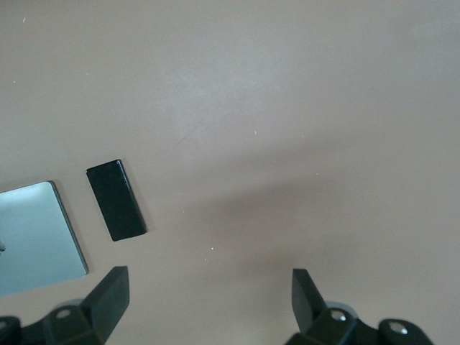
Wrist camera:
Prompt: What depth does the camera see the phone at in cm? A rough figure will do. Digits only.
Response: 55

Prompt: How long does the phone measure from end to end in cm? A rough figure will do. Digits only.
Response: 16

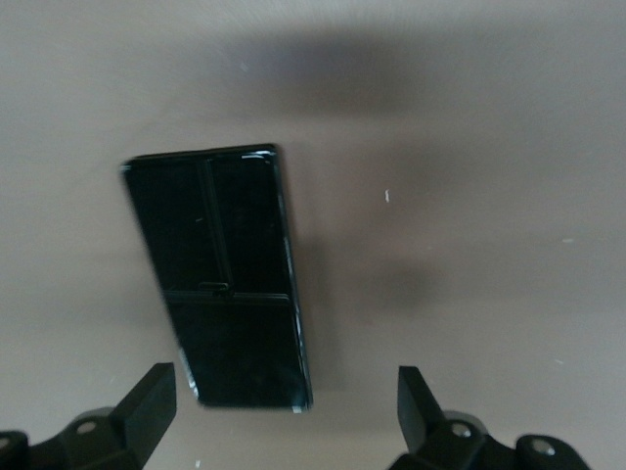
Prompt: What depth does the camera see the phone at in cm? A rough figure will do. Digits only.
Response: 19

